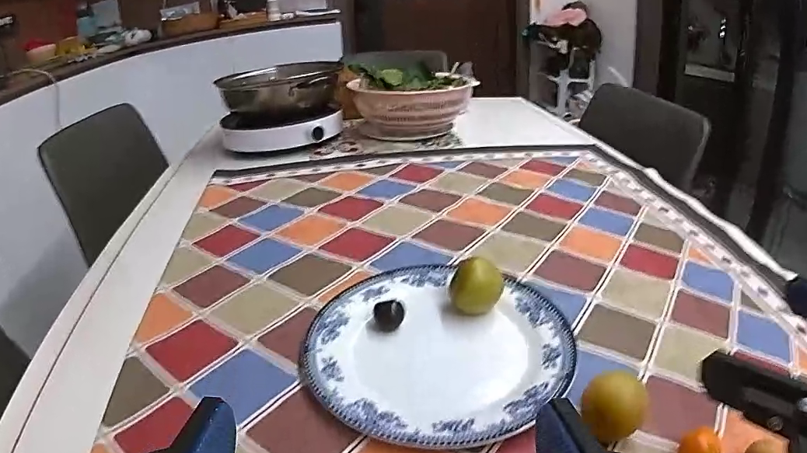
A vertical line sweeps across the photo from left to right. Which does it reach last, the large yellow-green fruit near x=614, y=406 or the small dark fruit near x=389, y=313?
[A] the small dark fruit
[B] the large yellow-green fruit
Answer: B
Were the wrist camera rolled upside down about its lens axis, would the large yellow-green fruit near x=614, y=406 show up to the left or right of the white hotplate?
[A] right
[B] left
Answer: B
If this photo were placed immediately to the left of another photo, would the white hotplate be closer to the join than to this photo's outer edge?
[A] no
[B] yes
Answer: A
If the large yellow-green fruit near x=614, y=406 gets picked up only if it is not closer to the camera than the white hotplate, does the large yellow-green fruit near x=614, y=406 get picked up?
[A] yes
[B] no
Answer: B
